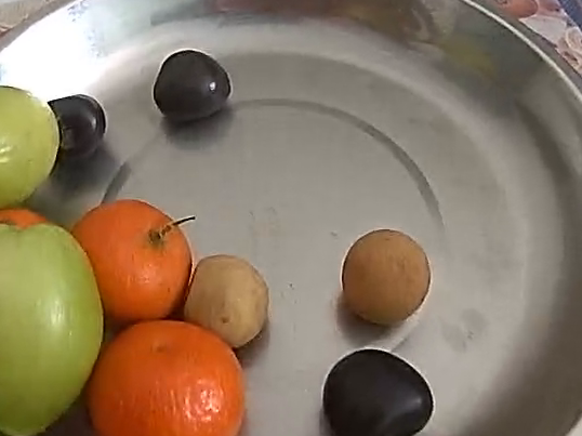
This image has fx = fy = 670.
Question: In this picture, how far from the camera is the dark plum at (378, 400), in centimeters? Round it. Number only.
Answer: 16

